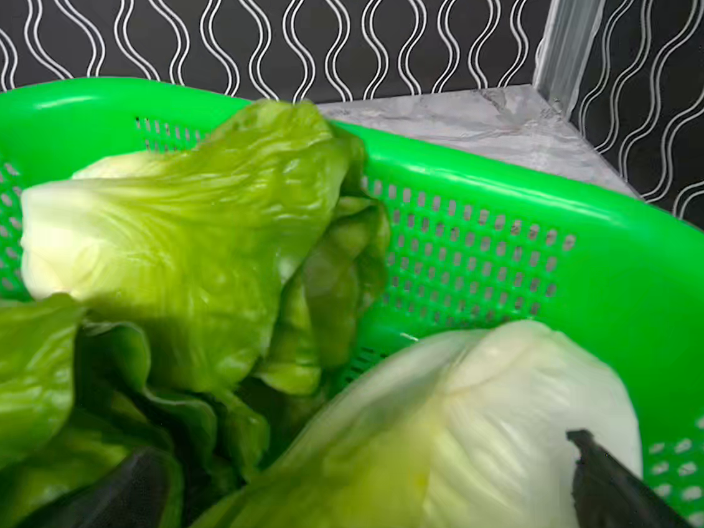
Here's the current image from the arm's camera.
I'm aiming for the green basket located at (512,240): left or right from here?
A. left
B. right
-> B
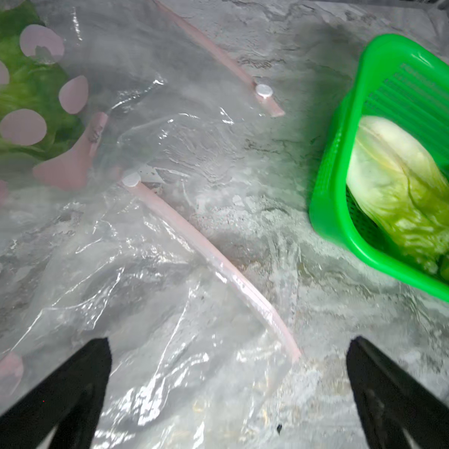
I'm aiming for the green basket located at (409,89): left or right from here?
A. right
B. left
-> A
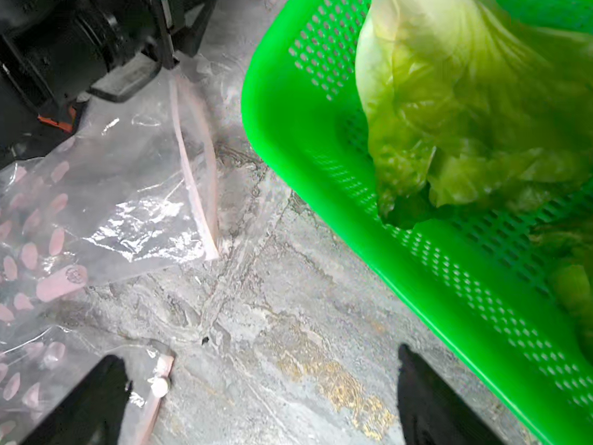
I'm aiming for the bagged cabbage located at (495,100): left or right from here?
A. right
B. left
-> A
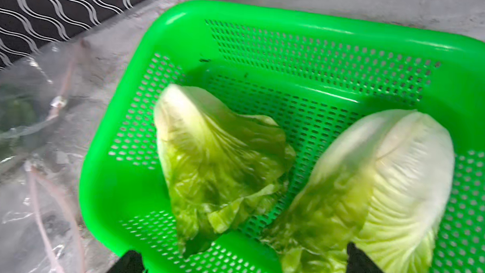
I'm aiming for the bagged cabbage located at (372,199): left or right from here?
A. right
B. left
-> A
